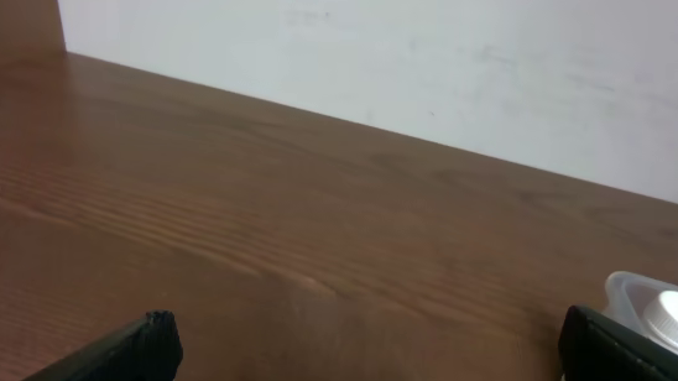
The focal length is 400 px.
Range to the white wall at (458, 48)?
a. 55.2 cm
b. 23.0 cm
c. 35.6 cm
a. 55.2 cm
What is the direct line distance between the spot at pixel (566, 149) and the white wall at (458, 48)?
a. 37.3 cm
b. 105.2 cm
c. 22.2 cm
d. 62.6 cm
c. 22.2 cm
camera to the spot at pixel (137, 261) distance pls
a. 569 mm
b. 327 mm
b. 327 mm
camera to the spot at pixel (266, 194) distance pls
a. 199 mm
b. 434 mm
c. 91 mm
b. 434 mm
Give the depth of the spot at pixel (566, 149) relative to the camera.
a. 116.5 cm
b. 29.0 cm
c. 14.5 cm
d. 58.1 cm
d. 58.1 cm
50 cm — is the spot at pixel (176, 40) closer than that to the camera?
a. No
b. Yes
a. No
